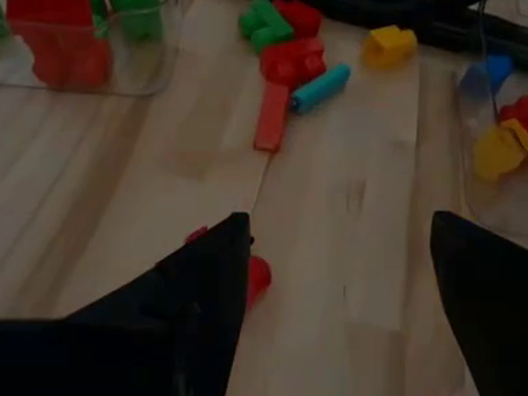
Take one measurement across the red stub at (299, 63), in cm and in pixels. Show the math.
True size ≈ 6.3 cm
Endpoints: (262, 69), (322, 60)
Apparent size = √((322 − 262)² + (69 − 60)²) = 61 px
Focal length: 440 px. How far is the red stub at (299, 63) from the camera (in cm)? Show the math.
Distance from the camera = focal length × true size / apparent size = 440 × 6.3 / 61 = 45.4 cm
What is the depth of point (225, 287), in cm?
8.2
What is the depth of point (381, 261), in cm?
36.1
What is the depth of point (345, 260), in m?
0.356
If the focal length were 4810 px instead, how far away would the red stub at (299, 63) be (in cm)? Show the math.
Distance from the camera = focal length × true size / apparent size = 4810 × 6.3 / 61 = 496.8 cm
